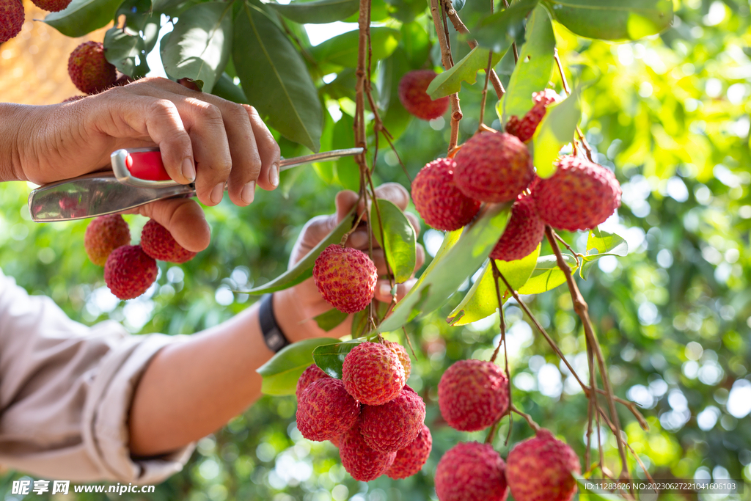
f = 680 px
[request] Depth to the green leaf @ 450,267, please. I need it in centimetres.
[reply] 29.0 centimetres
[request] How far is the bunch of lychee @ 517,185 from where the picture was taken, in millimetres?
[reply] 290 millimetres
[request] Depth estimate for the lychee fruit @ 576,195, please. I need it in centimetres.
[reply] 28.8 centimetres
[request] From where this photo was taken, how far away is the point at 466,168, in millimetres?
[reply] 293 millimetres
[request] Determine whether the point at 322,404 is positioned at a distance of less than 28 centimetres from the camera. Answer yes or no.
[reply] no
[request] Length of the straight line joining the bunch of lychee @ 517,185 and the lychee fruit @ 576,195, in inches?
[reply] 1.0 inches
